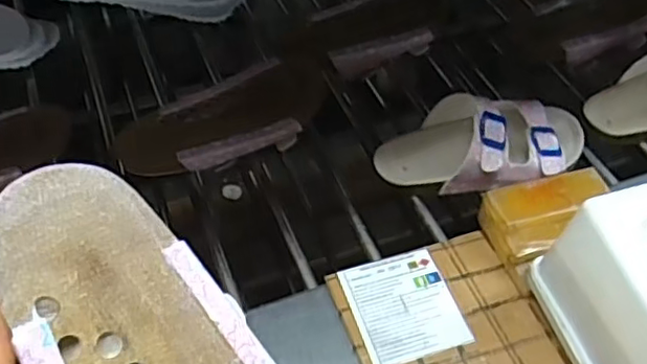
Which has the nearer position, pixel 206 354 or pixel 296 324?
pixel 206 354

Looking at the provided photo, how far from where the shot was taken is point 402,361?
17.92 inches

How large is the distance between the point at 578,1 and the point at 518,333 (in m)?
0.467

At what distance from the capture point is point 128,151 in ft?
2.056

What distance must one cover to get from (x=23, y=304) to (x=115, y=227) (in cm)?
4.3

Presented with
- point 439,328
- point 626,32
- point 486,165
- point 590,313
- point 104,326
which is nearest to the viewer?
point 104,326

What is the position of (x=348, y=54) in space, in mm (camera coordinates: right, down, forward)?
(27, -142, 727)

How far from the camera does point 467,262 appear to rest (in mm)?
512

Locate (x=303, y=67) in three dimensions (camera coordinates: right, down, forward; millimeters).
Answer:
(-22, -121, 685)

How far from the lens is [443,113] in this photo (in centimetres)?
62.5

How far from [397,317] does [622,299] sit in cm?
15.7

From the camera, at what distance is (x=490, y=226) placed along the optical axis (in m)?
0.517

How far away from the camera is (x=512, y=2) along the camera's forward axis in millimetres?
758

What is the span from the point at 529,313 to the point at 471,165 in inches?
6.14

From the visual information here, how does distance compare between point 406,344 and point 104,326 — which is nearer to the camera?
point 104,326

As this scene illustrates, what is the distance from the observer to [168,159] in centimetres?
62.0

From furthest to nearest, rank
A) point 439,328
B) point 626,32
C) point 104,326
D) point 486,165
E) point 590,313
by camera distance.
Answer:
point 626,32, point 486,165, point 439,328, point 590,313, point 104,326

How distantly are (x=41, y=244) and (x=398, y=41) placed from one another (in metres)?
0.556

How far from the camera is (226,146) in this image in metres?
0.629

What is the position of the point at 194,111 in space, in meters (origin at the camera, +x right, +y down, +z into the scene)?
(-0.129, -0.070, 0.648)

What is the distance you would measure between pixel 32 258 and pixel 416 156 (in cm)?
44.2

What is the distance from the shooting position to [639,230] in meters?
0.391

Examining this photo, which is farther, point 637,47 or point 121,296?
point 637,47
